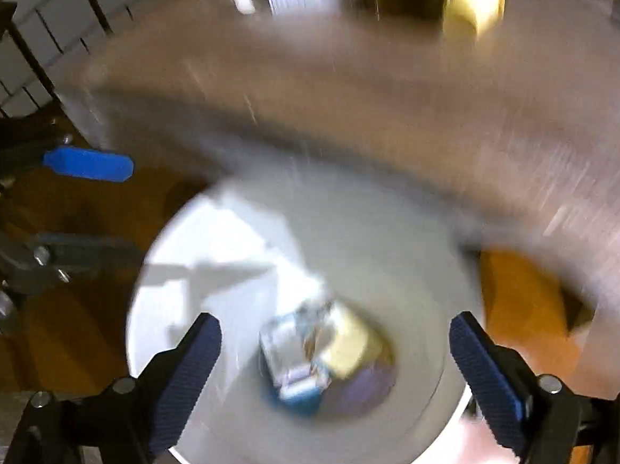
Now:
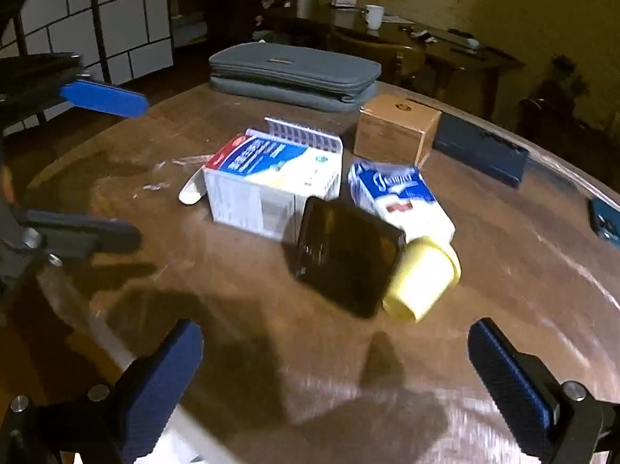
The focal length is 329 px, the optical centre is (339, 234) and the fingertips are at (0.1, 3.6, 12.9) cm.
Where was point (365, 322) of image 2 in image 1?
[431, 39]
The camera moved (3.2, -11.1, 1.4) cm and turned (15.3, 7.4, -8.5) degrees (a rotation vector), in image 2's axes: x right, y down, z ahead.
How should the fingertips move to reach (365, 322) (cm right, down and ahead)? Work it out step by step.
Match in image 1: (431, 39)
Lens distortion: too large to triangulate
Depth ≈ 18.5 cm
Right of the camera ≈ 1.5 cm
Down from the camera ≈ 5.1 cm
From the fingertips = (right, down, depth) - fingertips = (1.5, 5.1, 18.5) - (0.1, 3.6, 12.9) = (1.4, 1.5, 5.6) cm
If I closed now, would that point be between the fingertips? no
